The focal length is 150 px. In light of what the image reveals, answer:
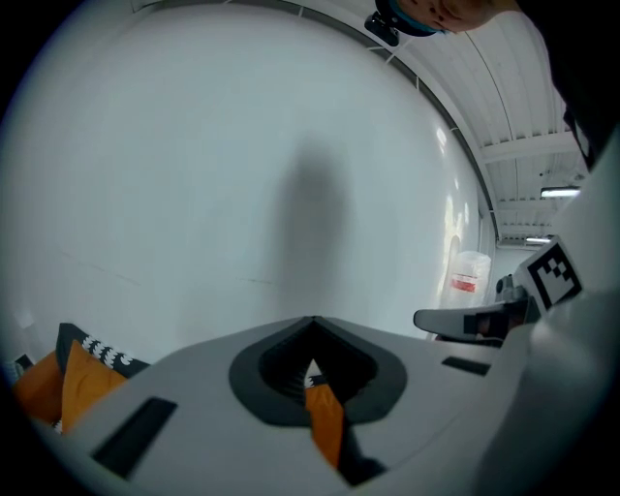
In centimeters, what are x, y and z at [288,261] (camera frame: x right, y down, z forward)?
(-6.1, 3.2, 38.1)

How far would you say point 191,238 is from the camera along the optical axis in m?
0.288

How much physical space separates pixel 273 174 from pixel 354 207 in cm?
26.0

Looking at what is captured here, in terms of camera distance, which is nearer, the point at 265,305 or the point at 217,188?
the point at 217,188

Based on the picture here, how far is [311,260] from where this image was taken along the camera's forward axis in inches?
15.96

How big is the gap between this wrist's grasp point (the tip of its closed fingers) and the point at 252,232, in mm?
293

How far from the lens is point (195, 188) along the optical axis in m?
0.281

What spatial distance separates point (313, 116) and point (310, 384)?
908mm

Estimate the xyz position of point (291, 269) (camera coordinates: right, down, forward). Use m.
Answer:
(-0.054, 0.056, 0.386)

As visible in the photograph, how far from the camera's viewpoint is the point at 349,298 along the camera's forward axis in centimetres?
46.5

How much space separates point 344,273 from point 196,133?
1.922ft

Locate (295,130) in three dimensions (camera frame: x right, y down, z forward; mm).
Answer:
(-45, -348, 358)

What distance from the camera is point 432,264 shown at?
2.234 ft

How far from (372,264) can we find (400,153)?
522mm

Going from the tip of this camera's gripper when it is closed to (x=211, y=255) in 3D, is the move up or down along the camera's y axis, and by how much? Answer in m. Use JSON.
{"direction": "up", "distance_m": 0.039}

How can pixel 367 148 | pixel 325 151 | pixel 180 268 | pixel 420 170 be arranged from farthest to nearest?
pixel 420 170 → pixel 367 148 → pixel 325 151 → pixel 180 268

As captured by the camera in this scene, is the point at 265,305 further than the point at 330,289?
No

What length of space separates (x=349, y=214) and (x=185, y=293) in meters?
0.504

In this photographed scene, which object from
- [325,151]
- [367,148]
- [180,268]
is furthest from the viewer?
[367,148]

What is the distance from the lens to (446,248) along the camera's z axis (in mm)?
753

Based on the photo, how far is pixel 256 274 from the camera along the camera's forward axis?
13.88 inches

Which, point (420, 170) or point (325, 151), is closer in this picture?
point (325, 151)

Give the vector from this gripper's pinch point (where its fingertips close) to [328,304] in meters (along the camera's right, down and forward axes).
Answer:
(0.047, 0.120, 0.328)

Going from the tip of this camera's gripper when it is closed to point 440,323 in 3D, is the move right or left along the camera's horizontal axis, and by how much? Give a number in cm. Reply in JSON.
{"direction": "right", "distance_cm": 16.0}

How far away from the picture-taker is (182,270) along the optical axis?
283mm

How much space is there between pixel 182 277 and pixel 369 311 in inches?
23.71

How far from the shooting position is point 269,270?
1.197 ft
